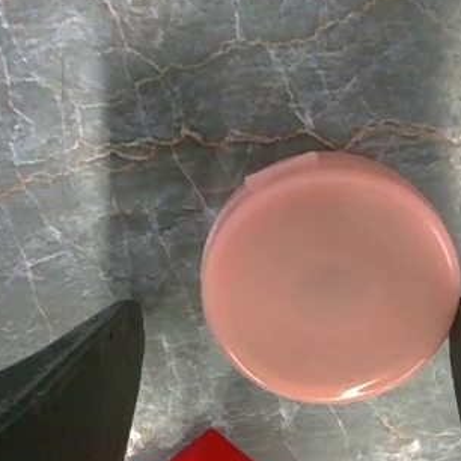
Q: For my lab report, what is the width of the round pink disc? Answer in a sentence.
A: The span of the round pink disc from edge to edge is 53 mm.
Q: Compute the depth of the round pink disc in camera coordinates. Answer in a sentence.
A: The scene depth at the round pink disc is 131 mm.
